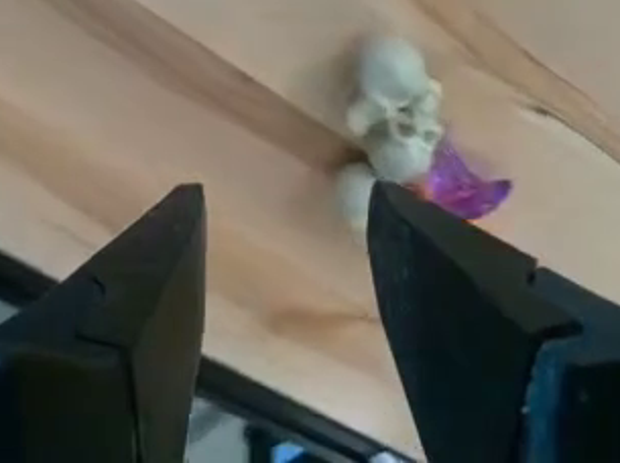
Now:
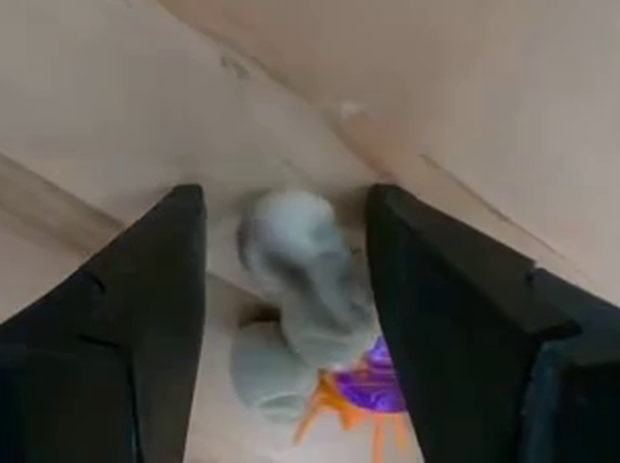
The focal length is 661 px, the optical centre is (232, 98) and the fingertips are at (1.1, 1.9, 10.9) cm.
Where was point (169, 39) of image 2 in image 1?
out of view
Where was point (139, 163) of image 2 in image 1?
[267, 25]
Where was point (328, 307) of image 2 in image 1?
[405, 134]
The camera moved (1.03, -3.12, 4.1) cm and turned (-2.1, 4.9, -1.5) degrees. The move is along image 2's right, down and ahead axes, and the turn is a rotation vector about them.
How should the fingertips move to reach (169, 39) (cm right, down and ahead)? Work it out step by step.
Same point in image 1: out of view, so can't triangulate
Depth by eye ≈ 9.0 cm
Right of the camera = (x - centre x) · depth / focal length = (169 - 232) · 9.0 / 661 = -0.9 cm
Down from the camera = (y - centre y) · depth / focal length = (39 - 98) · 9.0 / 661 = -0.8 cm
Offset = (right, down, depth) - fingertips = (-0.9, -0.8, 9.0) - (1.1, 1.9, 10.9) = (-2.0, -2.7, -1.9) cm
Between the fingers? no
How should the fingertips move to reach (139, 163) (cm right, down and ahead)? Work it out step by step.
Same point in image 1: (267, 25)
Lens distortion: small
Corrected for the turn = (267, 25) rotated by (2.1, -4.9, 1.5) degrees = (213, 1)
Disparity in y = 1 - 163 = -162 px
Pixels from centre = 1 - 98 = -97 px
Depth = (focal length · move down - pixels from centre · move ahead) / disparity = (661 · (-3.12) - (-97) · 4.1) / (-162) = (-2062.32 - (-397.7)) / (-162) = -1664.62 / (-162) = 10.3 cm
Right of the camera = (x - centre x) · depth / focal length = (139 - 232) · 10.3 / 661 = -1.4 cm
Down from the camera = (y - centre y) · depth / focal length = (163 - 98) · 10.3 / 661 = 1.0 cm
Offset = (right, down, depth) - fingertips = (-1.4, 1.0, 10.3) - (1.1, 1.9, 10.9) = (-2.5, -0.9, -0.6) cm
Between the fingers? maybe
